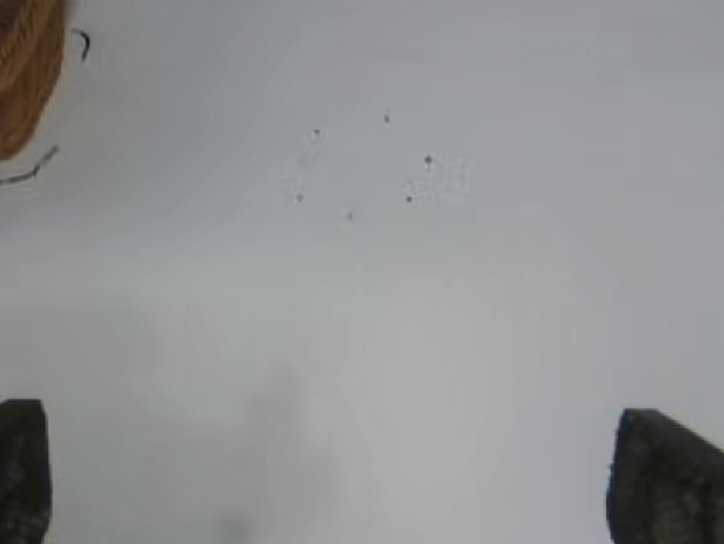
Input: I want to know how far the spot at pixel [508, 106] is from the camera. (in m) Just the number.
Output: 0.512
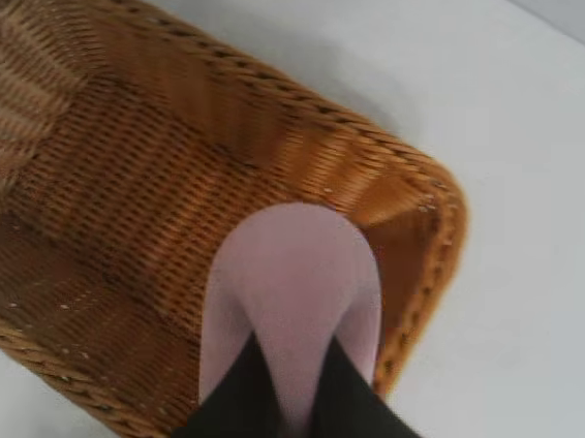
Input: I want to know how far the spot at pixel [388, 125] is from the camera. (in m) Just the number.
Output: 0.337
